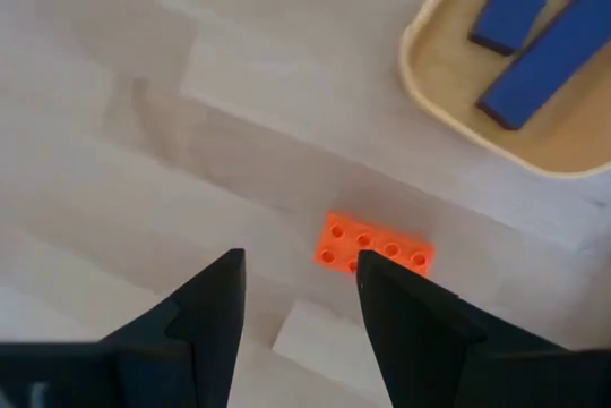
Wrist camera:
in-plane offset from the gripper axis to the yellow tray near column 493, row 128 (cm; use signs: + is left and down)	(-11.9, -2.1)
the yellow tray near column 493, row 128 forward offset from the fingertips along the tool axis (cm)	11.4
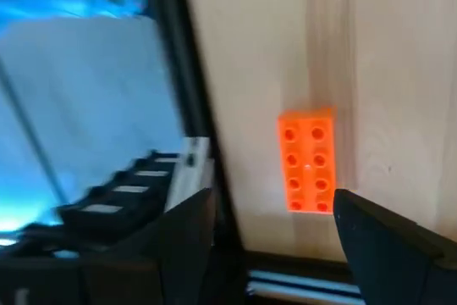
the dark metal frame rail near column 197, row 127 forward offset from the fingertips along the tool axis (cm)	10.7
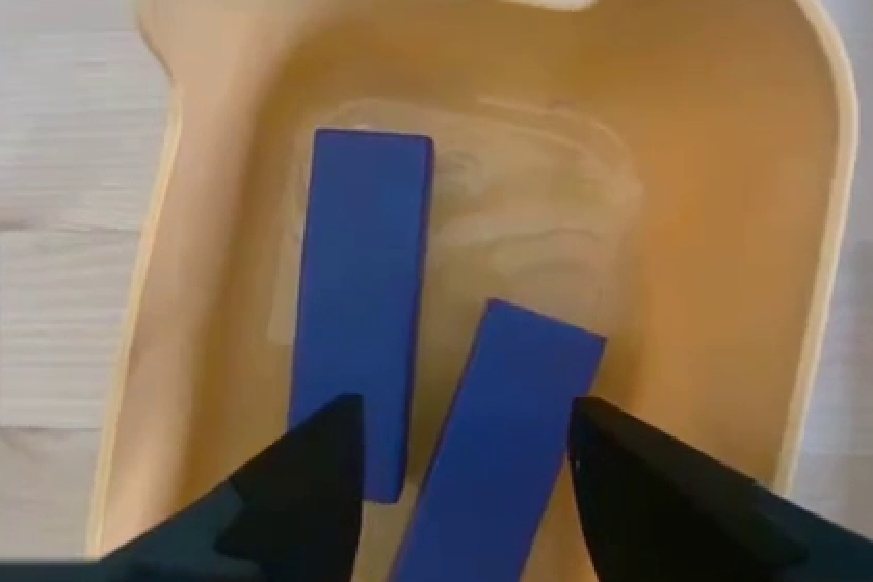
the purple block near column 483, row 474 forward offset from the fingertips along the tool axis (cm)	1.9
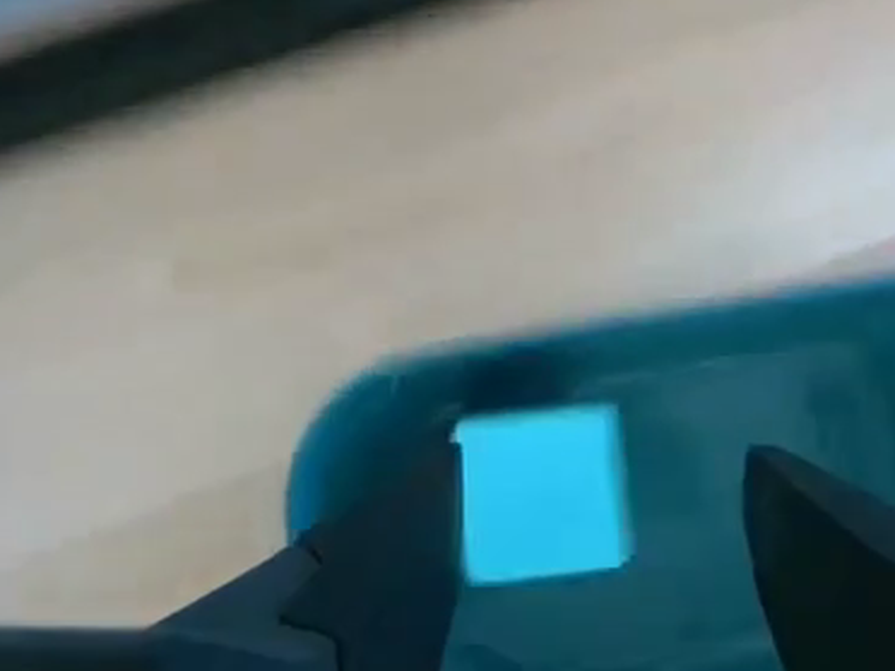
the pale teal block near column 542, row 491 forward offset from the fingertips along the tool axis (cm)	4.8
